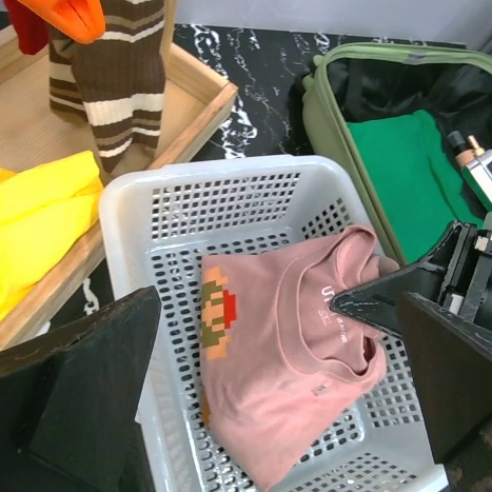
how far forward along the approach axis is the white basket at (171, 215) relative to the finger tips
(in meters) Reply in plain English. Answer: The fingertips would draw even with the white basket at (171, 215) after a forward move of 0.211 meters.
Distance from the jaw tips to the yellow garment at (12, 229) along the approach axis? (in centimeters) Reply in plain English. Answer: The approach depth from the fingertips to the yellow garment at (12, 229) is about 14.8 centimeters.
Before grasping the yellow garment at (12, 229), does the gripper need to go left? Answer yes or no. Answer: Yes.
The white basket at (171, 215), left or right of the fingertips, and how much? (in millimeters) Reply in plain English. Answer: Measured left/right from the fingertips, the white basket at (171, 215) sits 117 millimeters left.
